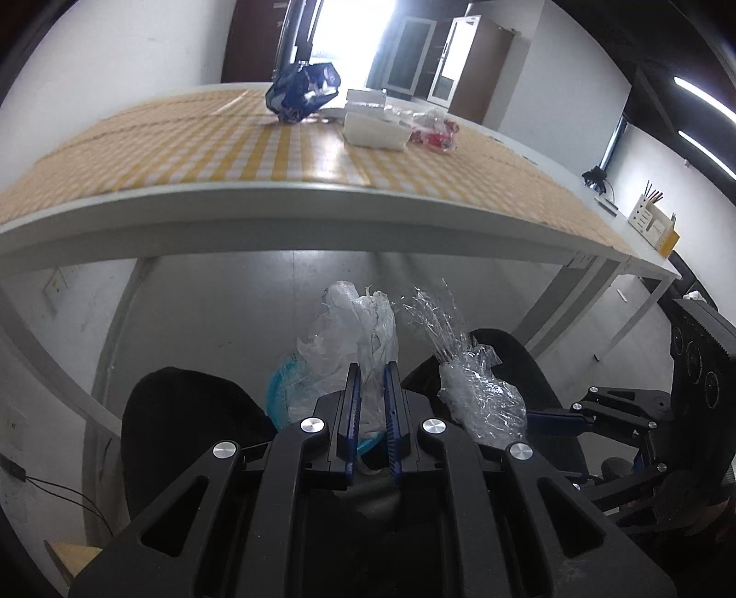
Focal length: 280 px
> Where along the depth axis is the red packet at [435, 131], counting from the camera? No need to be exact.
0.34 meters
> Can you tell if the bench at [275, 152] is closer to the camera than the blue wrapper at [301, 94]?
yes
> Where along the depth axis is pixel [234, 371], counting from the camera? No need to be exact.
0.80 meters
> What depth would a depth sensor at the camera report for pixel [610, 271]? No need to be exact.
0.42 meters
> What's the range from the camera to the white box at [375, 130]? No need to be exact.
0.25 meters
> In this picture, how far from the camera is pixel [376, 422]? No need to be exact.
0.13 meters
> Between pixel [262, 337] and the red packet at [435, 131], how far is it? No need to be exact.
0.82 meters
